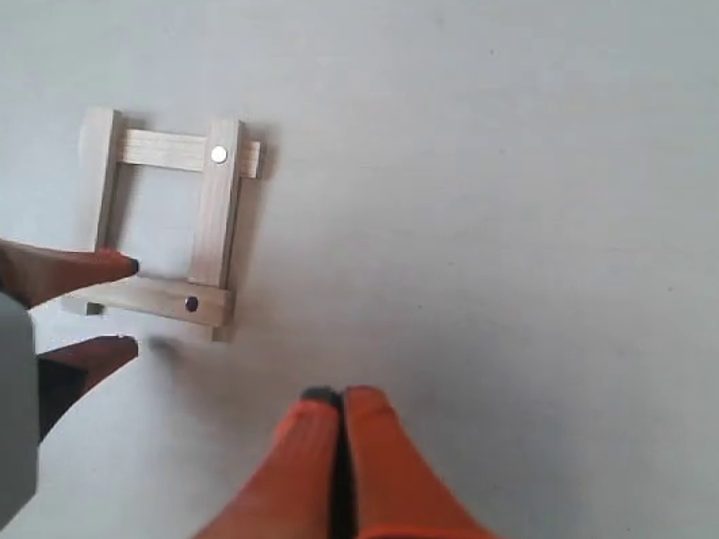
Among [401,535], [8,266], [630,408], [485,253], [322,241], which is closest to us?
[401,535]

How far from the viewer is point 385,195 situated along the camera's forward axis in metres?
0.31

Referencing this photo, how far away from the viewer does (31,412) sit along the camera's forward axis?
0.20 metres

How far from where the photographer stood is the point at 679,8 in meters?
0.28

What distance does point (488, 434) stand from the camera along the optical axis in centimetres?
28.7

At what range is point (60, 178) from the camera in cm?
37.1

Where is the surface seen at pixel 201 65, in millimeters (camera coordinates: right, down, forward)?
(-83, -107, 348)

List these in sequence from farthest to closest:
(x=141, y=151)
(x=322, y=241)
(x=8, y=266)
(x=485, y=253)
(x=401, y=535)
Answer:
(x=141, y=151) > (x=322, y=241) > (x=485, y=253) > (x=8, y=266) > (x=401, y=535)

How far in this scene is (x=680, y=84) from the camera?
27.3 cm

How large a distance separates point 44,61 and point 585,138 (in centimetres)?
30.0

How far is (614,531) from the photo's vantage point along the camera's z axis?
269 millimetres

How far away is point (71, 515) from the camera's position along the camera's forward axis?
352 mm

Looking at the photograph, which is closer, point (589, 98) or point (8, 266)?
point (8, 266)

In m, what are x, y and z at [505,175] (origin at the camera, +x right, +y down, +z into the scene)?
(0.064, -0.041, 0.293)

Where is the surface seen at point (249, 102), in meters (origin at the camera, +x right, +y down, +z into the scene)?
(-0.056, -0.085, 0.337)

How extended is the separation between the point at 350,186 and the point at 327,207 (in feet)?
0.05

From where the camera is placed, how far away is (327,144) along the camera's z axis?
0.32 metres

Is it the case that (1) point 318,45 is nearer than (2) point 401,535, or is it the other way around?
(2) point 401,535

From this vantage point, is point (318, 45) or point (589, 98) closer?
point (589, 98)

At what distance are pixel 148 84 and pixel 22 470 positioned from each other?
0.739 ft

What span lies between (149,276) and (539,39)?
0.727ft

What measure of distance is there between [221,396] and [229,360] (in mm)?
18

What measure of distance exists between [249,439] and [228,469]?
19 mm
